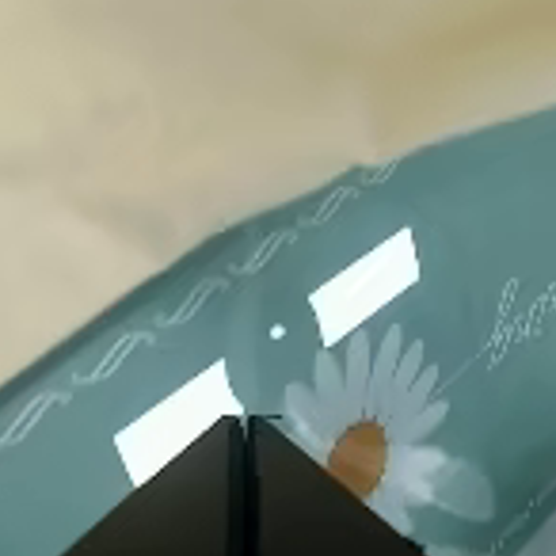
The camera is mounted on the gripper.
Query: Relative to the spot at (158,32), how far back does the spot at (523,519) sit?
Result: 20.9 centimeters
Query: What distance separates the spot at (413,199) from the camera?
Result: 39.0 centimeters
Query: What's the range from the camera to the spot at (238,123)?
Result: 32.0 centimeters
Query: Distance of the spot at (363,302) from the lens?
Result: 38.3 centimeters
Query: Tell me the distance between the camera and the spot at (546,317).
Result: 47.6 centimeters
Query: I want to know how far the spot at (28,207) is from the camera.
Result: 27.5 centimeters
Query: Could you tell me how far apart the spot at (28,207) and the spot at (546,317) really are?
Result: 29.6 centimeters
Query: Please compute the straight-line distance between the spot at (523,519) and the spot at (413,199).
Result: 21.4 centimeters
